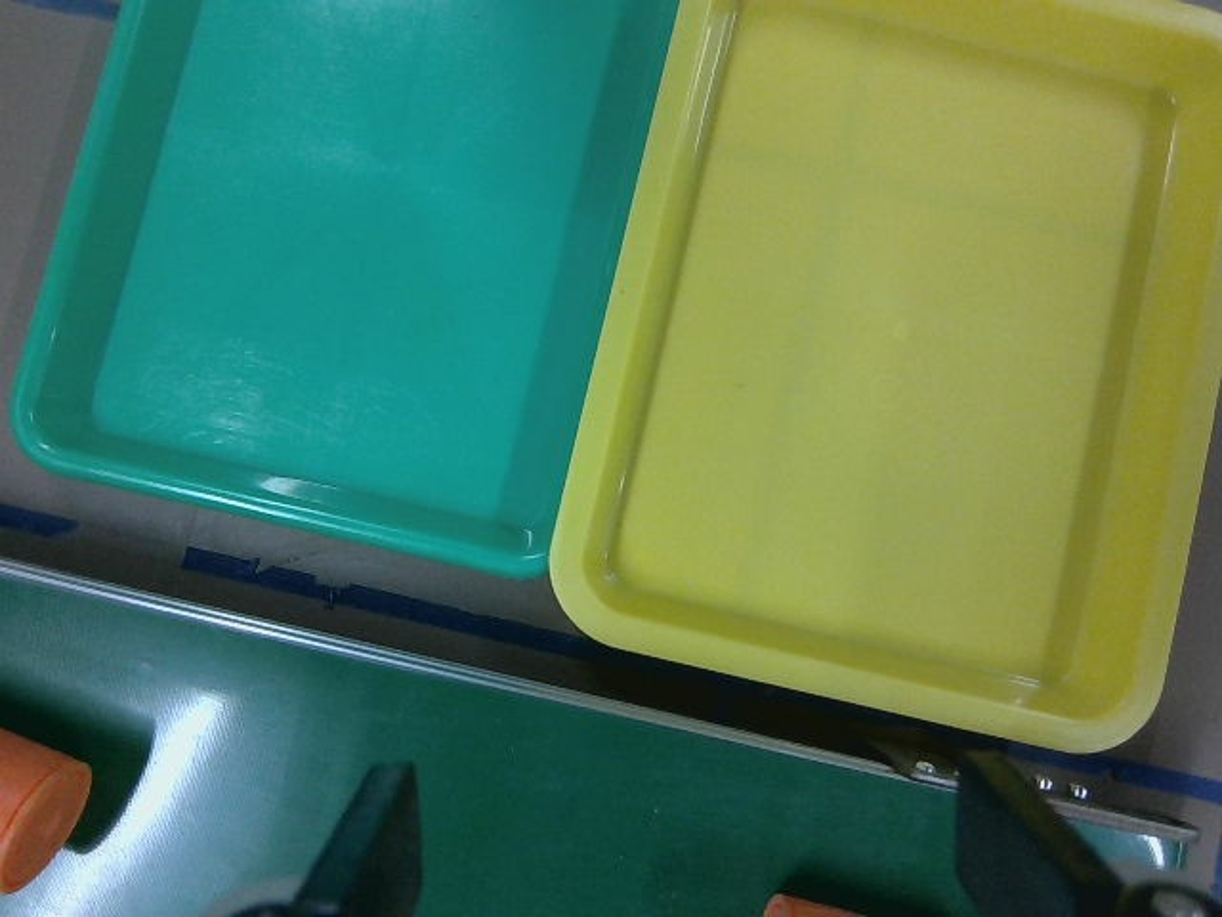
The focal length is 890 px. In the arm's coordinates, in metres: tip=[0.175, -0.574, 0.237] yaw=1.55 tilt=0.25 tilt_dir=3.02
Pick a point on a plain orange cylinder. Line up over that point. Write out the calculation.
Plain orange cylinder: pixel (44, 784)
Where the gripper would land: (632, 660)
Error right in the image ≈ -0.200 m
Error up in the image ≈ -0.029 m
Image right, in the arm's axes = (cos(yaw), sin(yaw)) = (cos(1.55), sin(1.55)) = (0.021, 1.000)
Image up, in the arm's axes = (-sin(yaw), cos(yaw)) = (-1.000, 0.021)
Move = error right × image right + error up × image up = -0.200 × (0.021, 1.000) + (-0.029) × (-1.000, 0.021) = (0.025, -0.201) m
New position = tip + move = (0.175, -0.574) + (0.025, -0.201) = (0.200, -0.775) m
Length of the move = √(0.025² + (-0.201)²) = 0.203 m
Lined up already (within 0.02 m)? 0.203 ≥ 0.02, so no
